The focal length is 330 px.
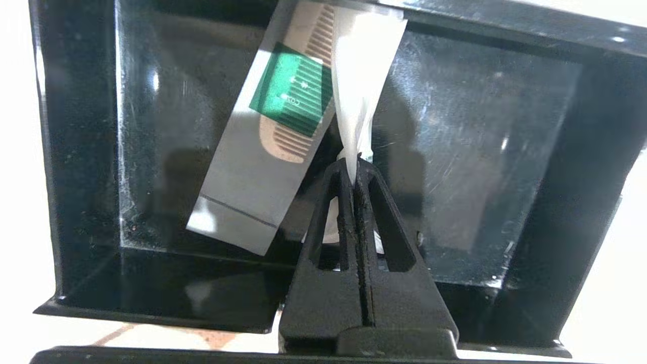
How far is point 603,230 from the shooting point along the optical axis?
13.0 cm

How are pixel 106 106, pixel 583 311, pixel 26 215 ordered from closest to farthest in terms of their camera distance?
1. pixel 106 106
2. pixel 26 215
3. pixel 583 311

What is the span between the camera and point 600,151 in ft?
0.44

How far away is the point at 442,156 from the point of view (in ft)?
0.51

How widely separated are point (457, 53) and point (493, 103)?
0.03m

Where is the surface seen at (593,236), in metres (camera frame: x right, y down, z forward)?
(0.110, 0.020, 0.134)

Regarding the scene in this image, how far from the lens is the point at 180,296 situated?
0.14 metres

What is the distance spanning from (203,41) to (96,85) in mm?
45

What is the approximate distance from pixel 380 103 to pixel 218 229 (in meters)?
0.10

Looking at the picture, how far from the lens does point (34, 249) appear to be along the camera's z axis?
6.59 inches

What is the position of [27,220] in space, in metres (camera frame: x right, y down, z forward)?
(-0.147, 0.016, 0.163)

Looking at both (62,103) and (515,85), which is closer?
(62,103)

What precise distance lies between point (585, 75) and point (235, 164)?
0.522 feet

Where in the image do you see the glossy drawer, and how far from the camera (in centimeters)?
[480, 152], 15.5 centimeters

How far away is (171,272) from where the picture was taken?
0.15m

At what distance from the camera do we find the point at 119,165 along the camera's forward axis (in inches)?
5.85

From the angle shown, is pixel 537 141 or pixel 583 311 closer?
pixel 537 141

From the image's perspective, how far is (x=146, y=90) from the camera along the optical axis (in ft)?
0.47
